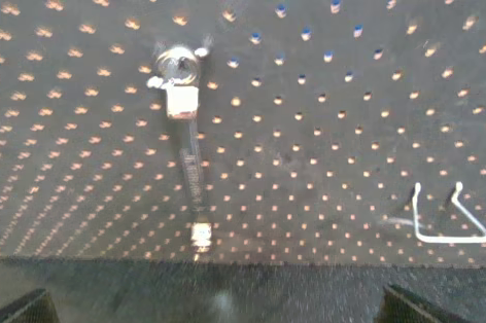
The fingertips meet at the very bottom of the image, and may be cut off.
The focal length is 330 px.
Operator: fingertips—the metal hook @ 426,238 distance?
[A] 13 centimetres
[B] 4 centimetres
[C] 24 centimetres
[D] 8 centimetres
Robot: C
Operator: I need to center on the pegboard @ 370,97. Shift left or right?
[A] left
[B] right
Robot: B
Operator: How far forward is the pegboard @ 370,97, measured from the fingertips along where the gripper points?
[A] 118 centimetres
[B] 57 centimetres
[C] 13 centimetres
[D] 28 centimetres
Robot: C
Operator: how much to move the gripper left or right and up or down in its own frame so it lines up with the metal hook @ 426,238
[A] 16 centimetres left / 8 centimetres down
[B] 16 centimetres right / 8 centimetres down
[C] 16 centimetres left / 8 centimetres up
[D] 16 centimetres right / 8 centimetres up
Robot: B
